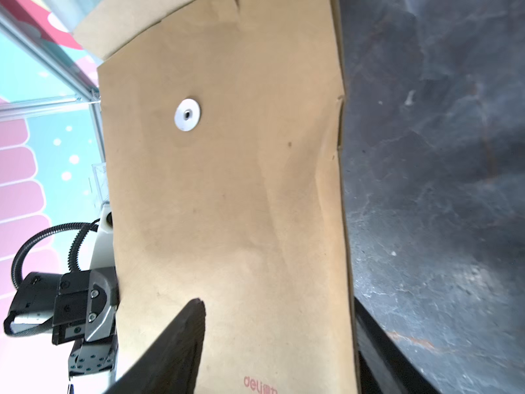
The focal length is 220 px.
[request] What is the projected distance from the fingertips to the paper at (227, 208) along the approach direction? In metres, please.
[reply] 0.053
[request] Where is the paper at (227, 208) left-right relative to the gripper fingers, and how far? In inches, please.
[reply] left: 1.1
